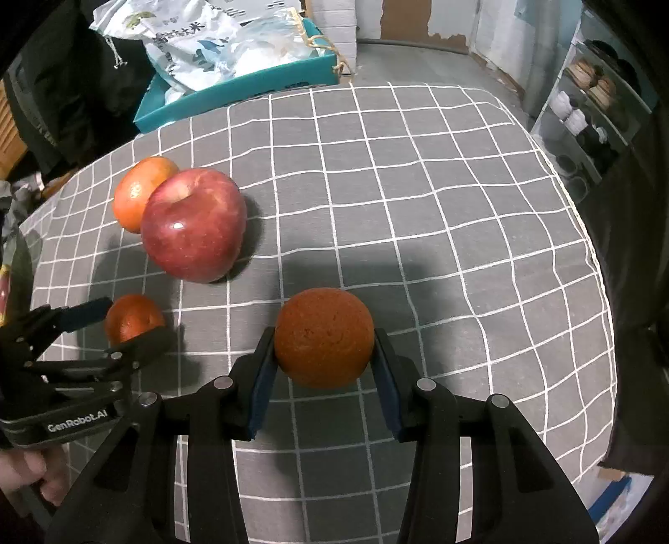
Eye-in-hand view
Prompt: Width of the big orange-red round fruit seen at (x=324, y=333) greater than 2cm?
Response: Yes.

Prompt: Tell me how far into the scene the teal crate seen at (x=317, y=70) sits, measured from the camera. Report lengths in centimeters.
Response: 31.0cm or so.

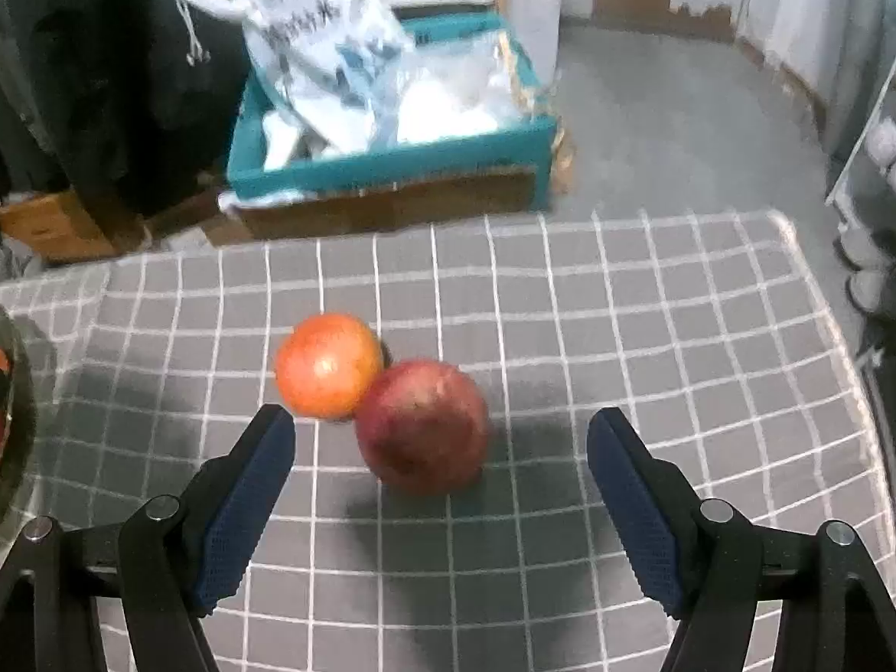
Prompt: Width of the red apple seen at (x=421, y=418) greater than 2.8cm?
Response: Yes.

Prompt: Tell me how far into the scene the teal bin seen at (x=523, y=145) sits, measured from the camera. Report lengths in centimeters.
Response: 46.4cm or so.

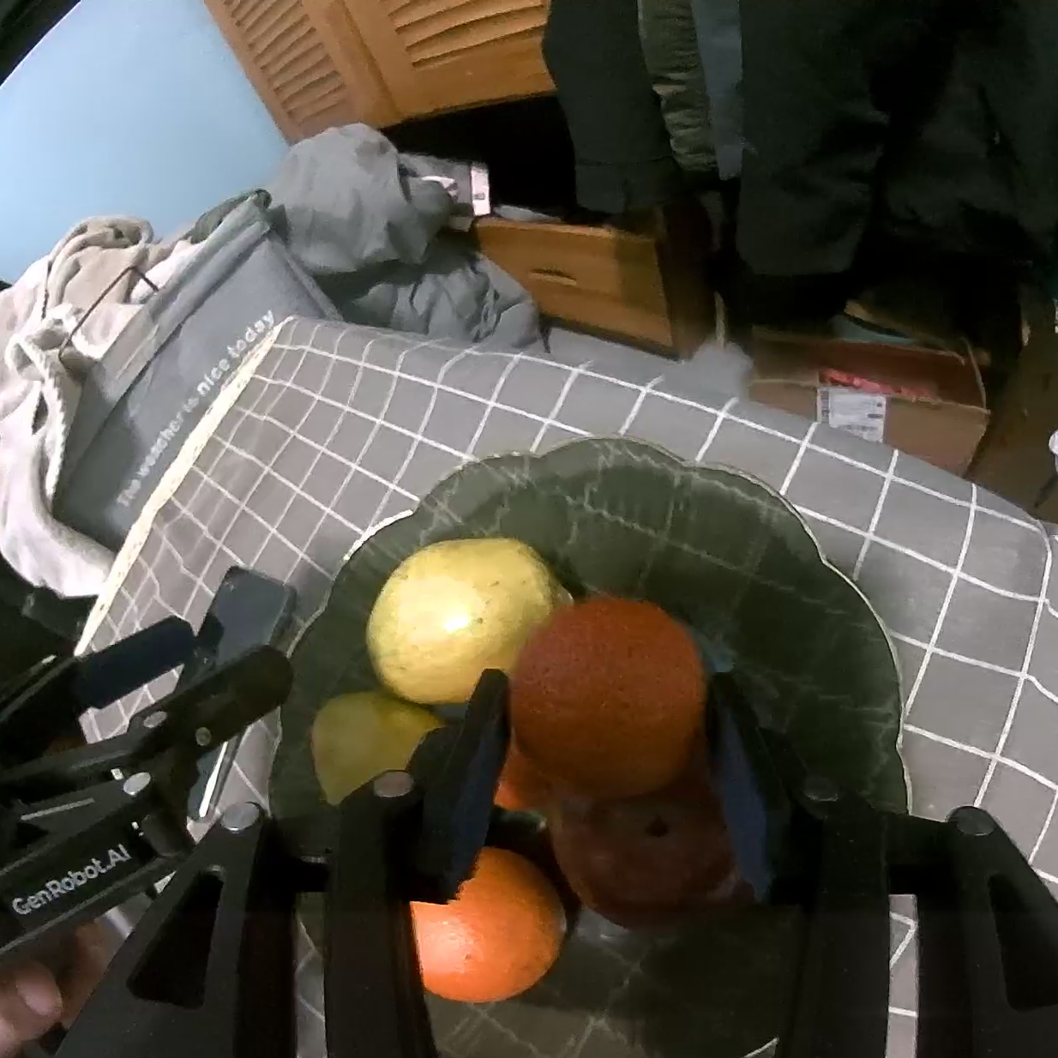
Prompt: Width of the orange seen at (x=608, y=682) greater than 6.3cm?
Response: No.

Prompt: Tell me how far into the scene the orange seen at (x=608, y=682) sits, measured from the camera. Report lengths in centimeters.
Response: 9.4cm or so.

